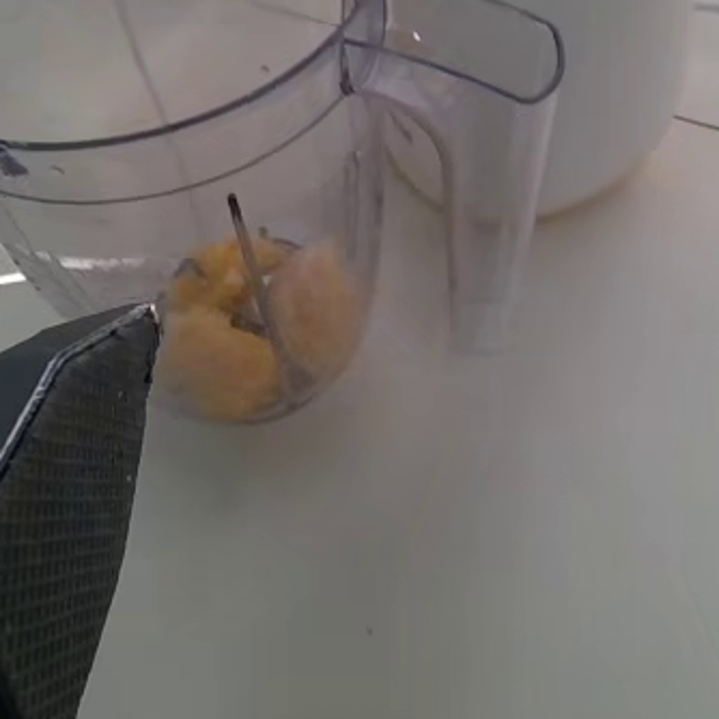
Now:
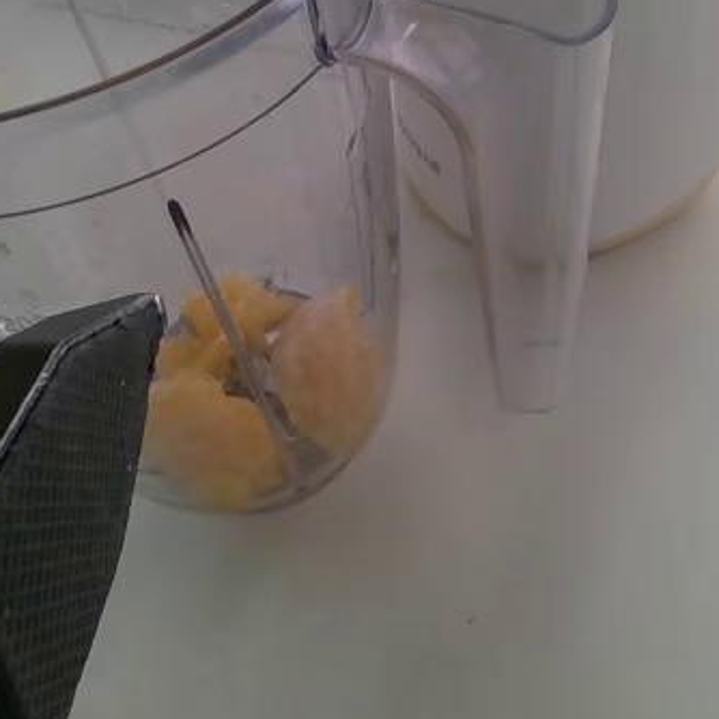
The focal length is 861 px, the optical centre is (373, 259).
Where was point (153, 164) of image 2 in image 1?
[222, 170]
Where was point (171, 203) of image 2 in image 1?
[230, 196]
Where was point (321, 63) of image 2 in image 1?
[344, 94]
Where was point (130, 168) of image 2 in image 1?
[205, 173]
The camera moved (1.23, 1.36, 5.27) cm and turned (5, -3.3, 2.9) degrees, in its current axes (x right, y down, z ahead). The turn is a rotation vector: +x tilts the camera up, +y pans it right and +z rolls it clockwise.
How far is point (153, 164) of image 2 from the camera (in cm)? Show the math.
In image 1: (222, 170)
Lens distortion: small
Without the rotation = (222, 170) rotated by (-5, 3.3, -2.9) degrees = (271, 252)
Shift in x = 271 - 153 = 118 px
Pixels from centre = 271 - 373 = -102 px
Depth = (focal length * move right - pixels from centre * move ahead) / shift = (861 * 1.23 - (-102) * 5.27) / 118 = (1059.03 - (-537.54)) / 118 = 1596.57 / 118 = 13.5 cm
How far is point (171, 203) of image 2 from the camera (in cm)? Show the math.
In image 1: (230, 196)
Lens distortion: small
Without the rotation = (230, 196) rotated by (-5, 3.3, -2.9) degrees = (280, 277)
Shift in x = 280 - 171 = 109 px
Pixels from centre = 280 - 373 = -93 px
Depth = (focal length * move right - pixels from centre * move ahead) / shift = (861 * 1.23 - (-93) * 5.27) / 109 = (1059.03 - (-490.11)) / 109 = 1549.14 / 109 = 14.2 cm
